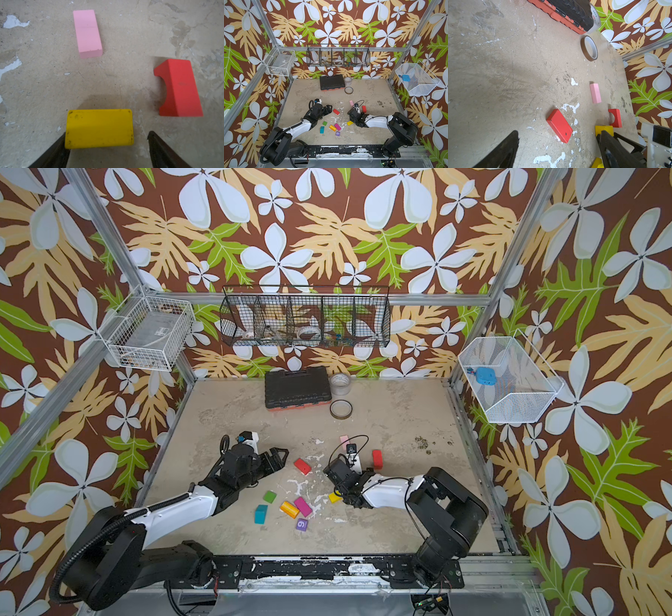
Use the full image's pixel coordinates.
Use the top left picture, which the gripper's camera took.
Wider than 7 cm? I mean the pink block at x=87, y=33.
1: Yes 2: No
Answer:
2: No
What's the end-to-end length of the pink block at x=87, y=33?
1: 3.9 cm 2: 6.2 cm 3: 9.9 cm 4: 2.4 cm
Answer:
2: 6.2 cm
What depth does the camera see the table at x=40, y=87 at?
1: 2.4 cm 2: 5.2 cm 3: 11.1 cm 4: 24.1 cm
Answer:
3: 11.1 cm
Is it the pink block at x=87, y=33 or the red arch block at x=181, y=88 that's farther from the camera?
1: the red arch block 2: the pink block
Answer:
2: the pink block
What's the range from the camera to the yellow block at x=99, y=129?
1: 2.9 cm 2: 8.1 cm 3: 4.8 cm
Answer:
2: 8.1 cm
